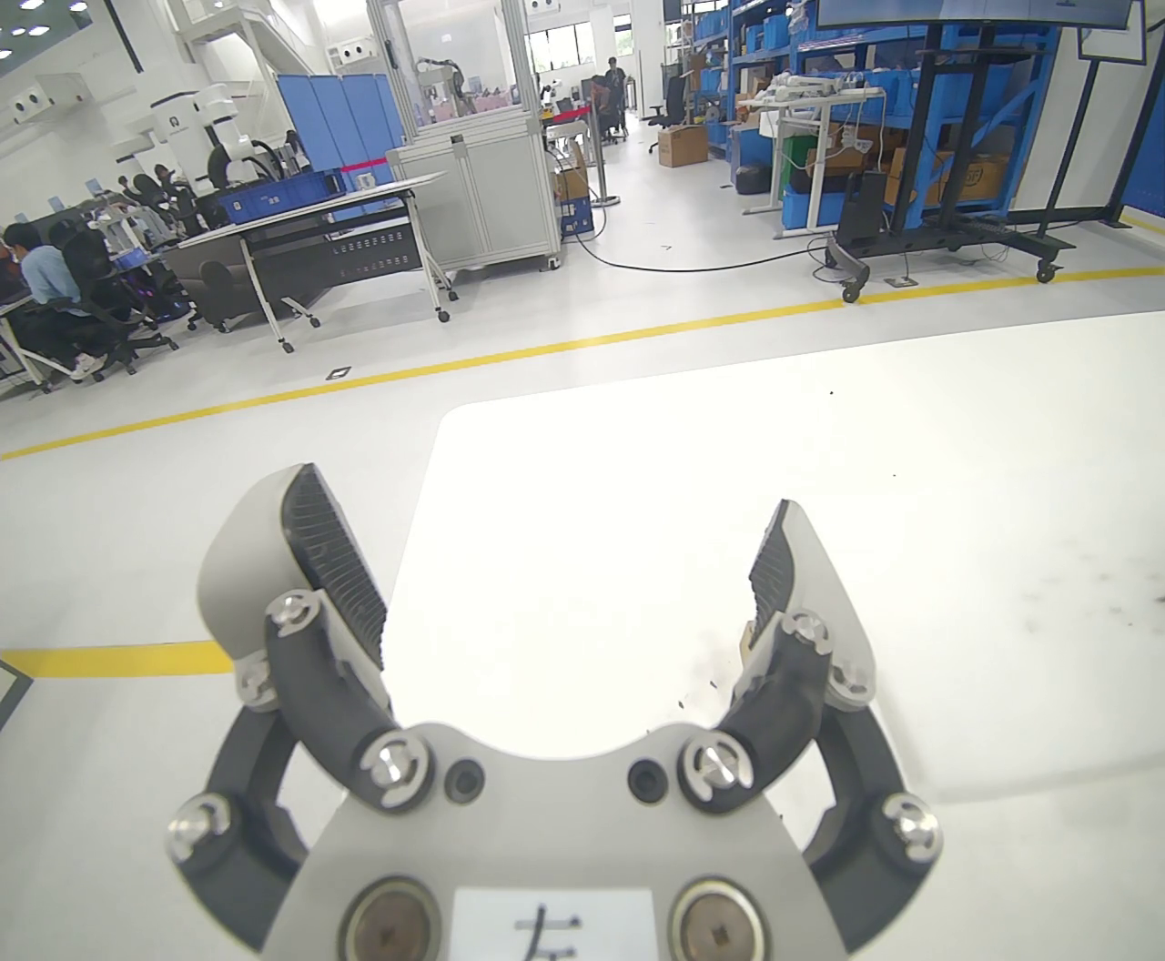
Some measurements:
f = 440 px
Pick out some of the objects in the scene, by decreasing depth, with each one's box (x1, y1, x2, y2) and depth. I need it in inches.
- black office chair: [646, 76, 686, 154], 225.1 in
- cardboard box: [657, 125, 708, 167], 206.3 in
- flat screen monitor: [662, 0, 683, 24], 197.3 in
- blue plastic bin: [561, 197, 594, 238], 142.0 in
- cardboard box: [554, 142, 589, 204], 136.3 in
- blue plastic bin: [763, 14, 789, 50], 123.4 in
- white desk: [739, 86, 885, 238], 113.9 in
- blue plastic bin: [782, 186, 844, 229], 103.7 in
- white folding table: [178, 172, 457, 353], 102.6 in
- blue plastic bin: [221, 172, 345, 224], 85.9 in
- cardboard box: [886, 147, 1009, 206], 82.2 in
- black monitor stand: [826, 25, 1073, 302], 77.5 in
- white desk: [384, 313, 1165, 961], 12.1 in

